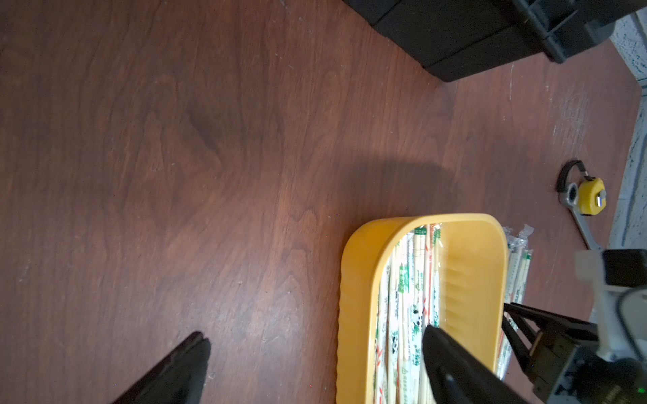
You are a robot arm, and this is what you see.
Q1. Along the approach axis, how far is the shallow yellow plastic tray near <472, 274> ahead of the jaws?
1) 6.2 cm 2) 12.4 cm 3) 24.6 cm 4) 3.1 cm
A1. 2) 12.4 cm

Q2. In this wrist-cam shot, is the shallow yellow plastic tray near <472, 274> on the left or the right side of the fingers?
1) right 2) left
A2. 1) right

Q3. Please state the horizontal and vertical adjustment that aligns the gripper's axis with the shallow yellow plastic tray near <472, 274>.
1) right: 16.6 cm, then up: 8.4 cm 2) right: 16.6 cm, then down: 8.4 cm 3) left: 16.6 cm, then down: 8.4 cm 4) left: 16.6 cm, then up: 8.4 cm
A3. 2) right: 16.6 cm, then down: 8.4 cm

